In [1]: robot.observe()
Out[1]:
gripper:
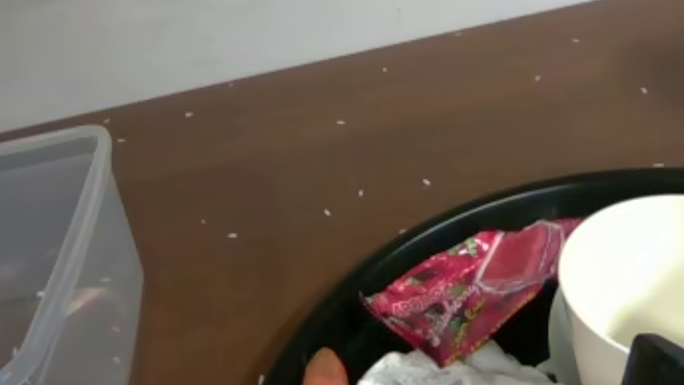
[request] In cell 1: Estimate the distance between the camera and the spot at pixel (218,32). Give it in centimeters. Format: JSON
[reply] {"estimate_cm": 58.7}
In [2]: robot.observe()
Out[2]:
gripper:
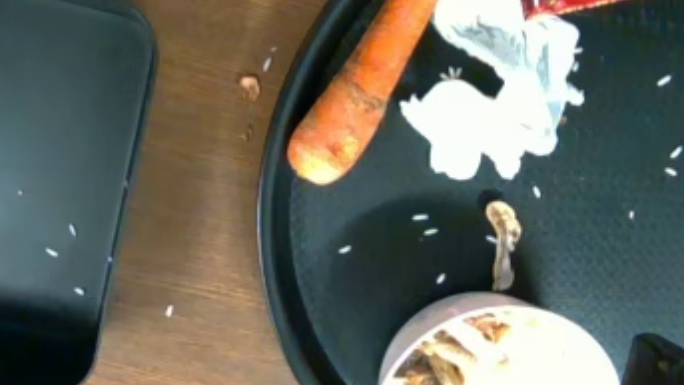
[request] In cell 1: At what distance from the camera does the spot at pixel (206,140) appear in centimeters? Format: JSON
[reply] {"estimate_cm": 52.9}
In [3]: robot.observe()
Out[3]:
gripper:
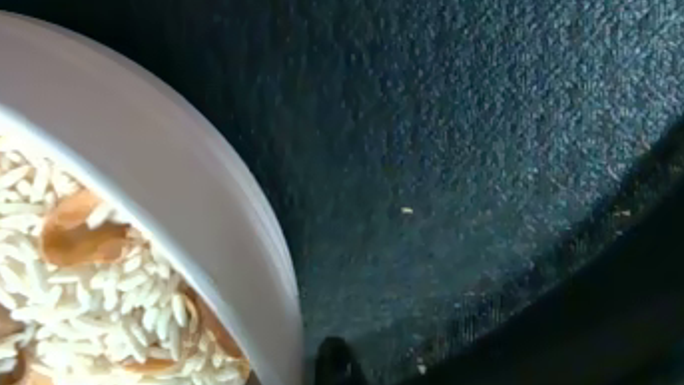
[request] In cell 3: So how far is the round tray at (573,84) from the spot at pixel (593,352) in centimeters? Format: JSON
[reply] {"estimate_cm": 5.4}
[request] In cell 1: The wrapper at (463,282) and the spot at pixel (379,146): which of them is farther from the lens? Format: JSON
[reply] {"estimate": "spot at pixel (379,146)"}
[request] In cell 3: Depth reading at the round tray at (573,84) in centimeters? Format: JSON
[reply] {"estimate_cm": 10.2}
